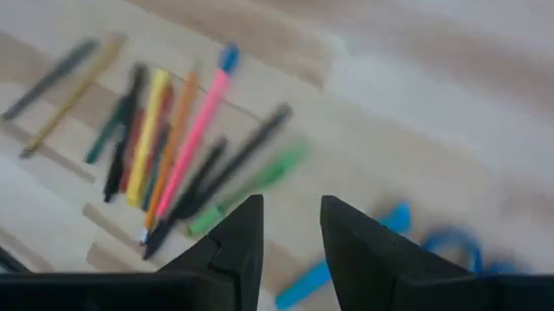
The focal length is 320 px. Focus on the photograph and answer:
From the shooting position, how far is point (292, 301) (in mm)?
268

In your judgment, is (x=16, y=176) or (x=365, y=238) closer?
(x=365, y=238)

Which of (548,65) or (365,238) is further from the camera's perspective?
(548,65)

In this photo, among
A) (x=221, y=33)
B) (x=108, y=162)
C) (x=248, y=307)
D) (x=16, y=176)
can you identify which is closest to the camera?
(x=248, y=307)

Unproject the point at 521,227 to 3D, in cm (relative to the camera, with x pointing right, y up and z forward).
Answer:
(17.2, -5.1, 23.2)

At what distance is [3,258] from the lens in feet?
1.20

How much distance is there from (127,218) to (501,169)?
1.072 ft

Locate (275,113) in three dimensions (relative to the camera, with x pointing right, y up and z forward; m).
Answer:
(-0.002, 0.037, 0.276)

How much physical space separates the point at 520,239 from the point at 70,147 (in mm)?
413

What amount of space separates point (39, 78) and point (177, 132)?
191mm

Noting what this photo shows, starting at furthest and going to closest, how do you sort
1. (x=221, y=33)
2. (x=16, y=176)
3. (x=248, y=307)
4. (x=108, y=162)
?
(x=16, y=176)
(x=108, y=162)
(x=221, y=33)
(x=248, y=307)

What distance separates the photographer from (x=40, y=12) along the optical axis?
34.2cm

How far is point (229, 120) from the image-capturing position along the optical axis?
287 mm

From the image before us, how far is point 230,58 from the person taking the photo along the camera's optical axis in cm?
28.1

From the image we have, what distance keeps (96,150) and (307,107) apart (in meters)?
0.22

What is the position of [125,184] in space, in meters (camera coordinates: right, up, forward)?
(-0.152, -0.029, 0.315)

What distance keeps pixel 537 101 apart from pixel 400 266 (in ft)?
0.77

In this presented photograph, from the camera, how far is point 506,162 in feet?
0.77

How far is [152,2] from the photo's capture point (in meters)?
0.30

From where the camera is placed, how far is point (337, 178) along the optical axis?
0.867ft

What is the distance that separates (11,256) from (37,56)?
0.23m

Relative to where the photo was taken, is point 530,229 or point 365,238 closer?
point 365,238

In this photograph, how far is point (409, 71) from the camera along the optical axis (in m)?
0.25
